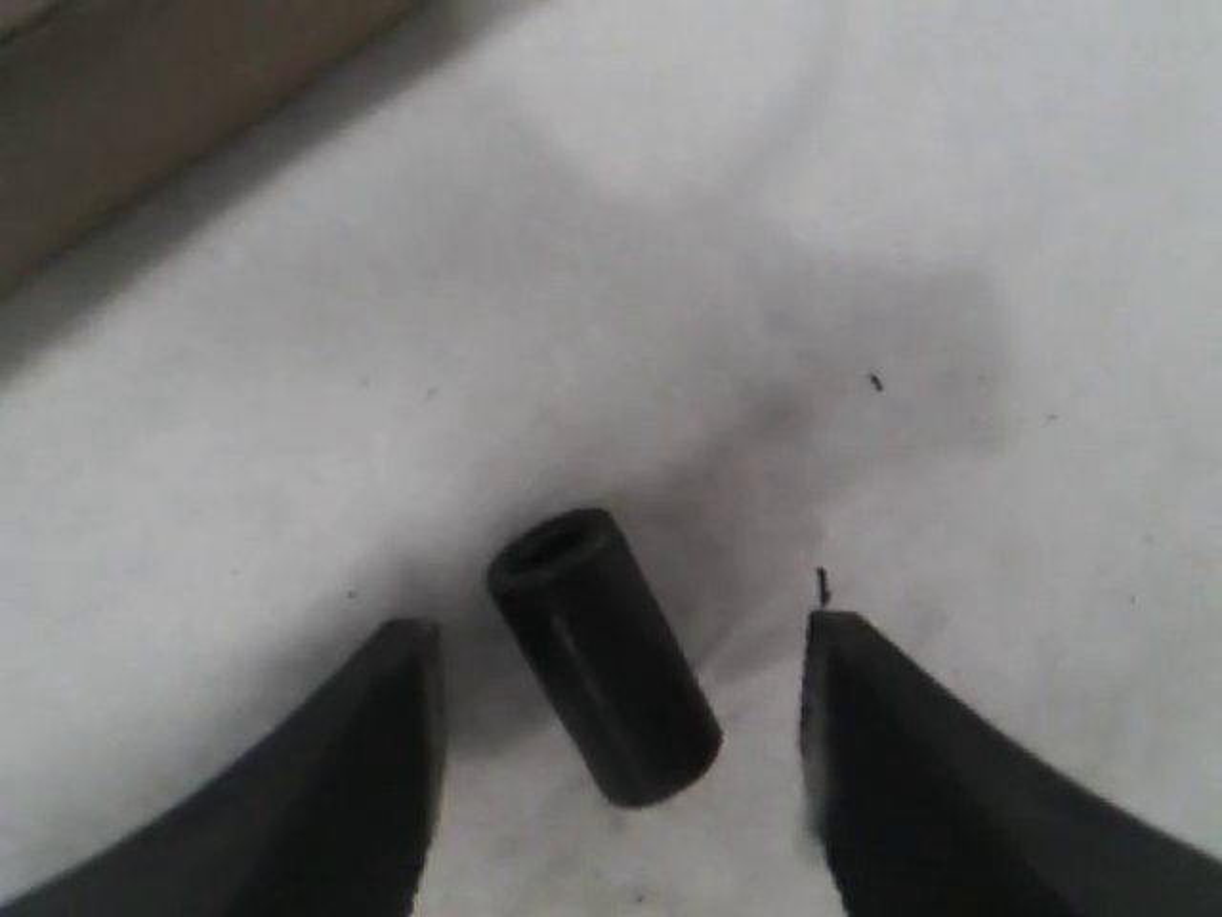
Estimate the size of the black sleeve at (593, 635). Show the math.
Physical size ≈ 3.9 cm
Edges: (536, 525), (674, 793)
Size in pixels = √((674 - 536)² + (793 - 525)²) = 301 px
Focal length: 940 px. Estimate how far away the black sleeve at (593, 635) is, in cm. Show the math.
Depth = focal length × physical size / size in pixels = 940 × 3.9 / 301 = 12.2 cm
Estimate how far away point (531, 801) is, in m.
0.14
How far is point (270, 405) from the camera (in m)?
0.12
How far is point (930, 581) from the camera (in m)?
0.15
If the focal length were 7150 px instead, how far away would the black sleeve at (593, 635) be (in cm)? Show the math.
Depth = focal length × physical size / size in pixels = 7150 × 3.9 / 301 = 92.6 cm
